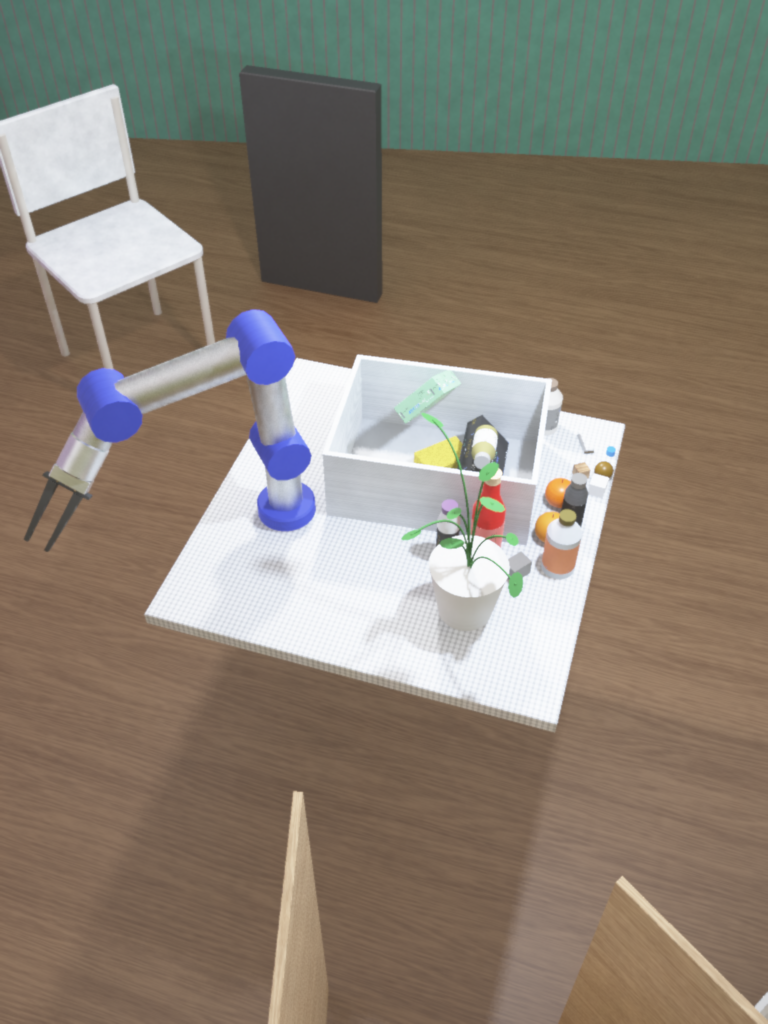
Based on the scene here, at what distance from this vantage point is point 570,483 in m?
1.91

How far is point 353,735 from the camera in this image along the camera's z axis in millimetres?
2538

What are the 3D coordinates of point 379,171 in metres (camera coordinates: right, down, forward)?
(-0.015, -1.160, 3.425)

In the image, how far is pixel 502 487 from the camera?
72.73 inches

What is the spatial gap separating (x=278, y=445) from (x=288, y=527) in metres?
0.20

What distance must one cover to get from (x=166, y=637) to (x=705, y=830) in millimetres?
1460

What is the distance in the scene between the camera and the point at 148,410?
5.634 ft

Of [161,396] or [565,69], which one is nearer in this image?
[161,396]

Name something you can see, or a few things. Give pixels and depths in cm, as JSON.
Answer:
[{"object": "cube", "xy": [598, 486], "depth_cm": 201.4}, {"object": "block", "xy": [519, 564], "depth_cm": 187.1}]

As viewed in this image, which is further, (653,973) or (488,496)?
(488,496)

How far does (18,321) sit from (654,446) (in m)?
2.33

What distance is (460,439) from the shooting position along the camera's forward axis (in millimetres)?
2148

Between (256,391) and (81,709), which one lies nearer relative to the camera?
(256,391)

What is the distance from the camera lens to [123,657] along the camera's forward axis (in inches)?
106.32

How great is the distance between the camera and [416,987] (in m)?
2.13

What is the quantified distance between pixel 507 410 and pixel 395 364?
0.25 metres

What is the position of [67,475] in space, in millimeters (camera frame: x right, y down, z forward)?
(-547, -63, 1736)

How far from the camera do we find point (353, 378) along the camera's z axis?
2.03 m
